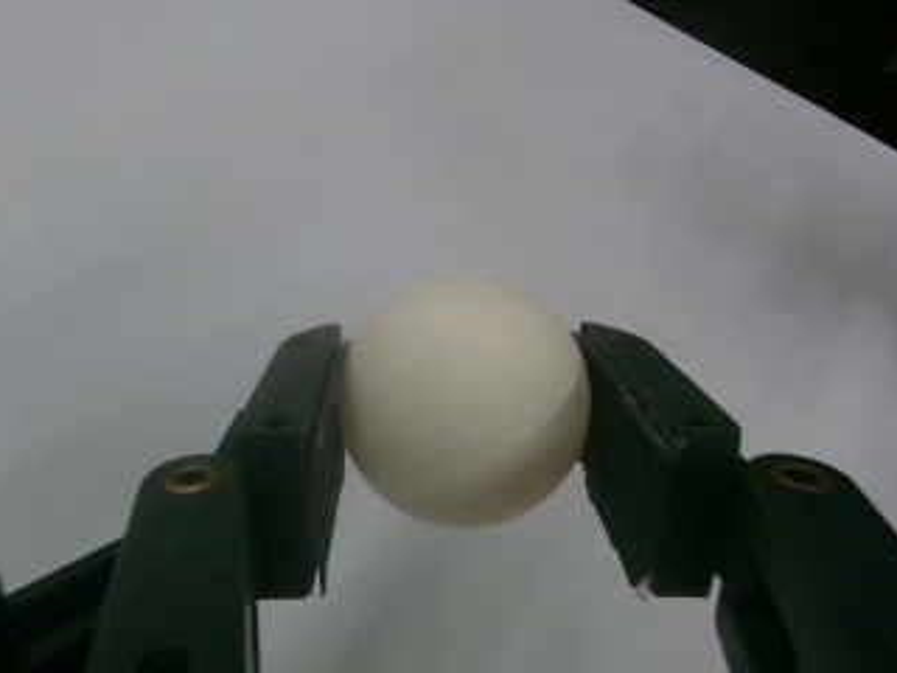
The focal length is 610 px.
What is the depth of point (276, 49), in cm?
30.2
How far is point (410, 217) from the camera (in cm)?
25.4
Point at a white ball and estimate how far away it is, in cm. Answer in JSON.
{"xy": [463, 393], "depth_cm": 7.1}
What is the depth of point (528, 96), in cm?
33.1
